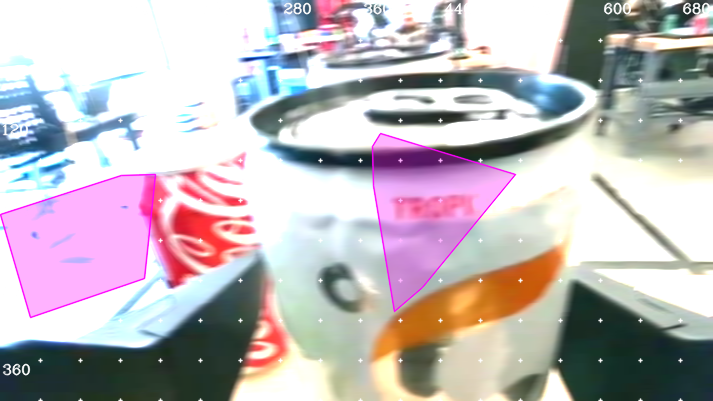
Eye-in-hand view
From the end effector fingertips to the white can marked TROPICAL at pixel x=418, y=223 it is 59 mm.
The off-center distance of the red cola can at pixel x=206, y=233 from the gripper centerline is 75 mm to the left.
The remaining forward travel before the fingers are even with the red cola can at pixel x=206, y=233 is 42 mm.
